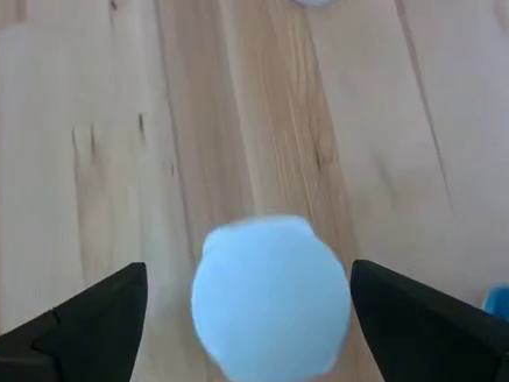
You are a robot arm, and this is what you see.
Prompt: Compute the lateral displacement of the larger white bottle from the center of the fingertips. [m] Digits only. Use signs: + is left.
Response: -0.004

